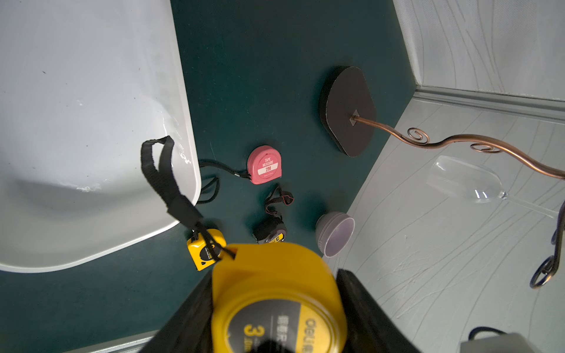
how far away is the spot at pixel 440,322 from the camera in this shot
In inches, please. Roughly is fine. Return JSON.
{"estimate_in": 19}
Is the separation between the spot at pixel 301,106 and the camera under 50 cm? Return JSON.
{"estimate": true}
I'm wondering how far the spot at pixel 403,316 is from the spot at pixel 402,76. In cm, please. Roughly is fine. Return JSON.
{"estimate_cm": 58}
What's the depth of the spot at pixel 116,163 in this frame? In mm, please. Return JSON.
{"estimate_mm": 219}
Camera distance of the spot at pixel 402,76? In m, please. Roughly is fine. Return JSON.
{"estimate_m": 0.50}
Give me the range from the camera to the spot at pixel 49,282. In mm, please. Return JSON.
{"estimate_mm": 229}
